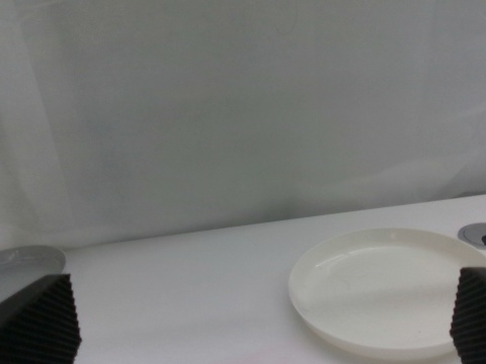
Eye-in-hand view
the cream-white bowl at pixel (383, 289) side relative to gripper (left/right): right
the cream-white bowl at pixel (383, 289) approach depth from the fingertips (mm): 271
